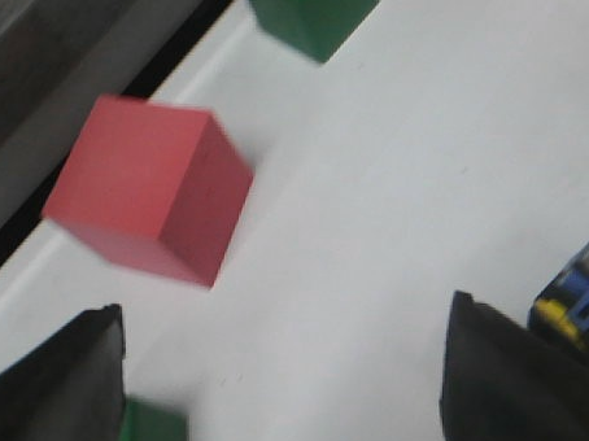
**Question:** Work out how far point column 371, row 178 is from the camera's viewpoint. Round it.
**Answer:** 0.30 metres

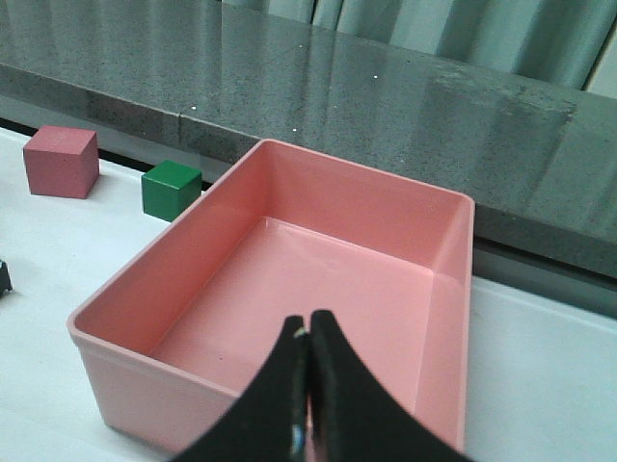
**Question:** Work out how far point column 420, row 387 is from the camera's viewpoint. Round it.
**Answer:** 0.39 metres

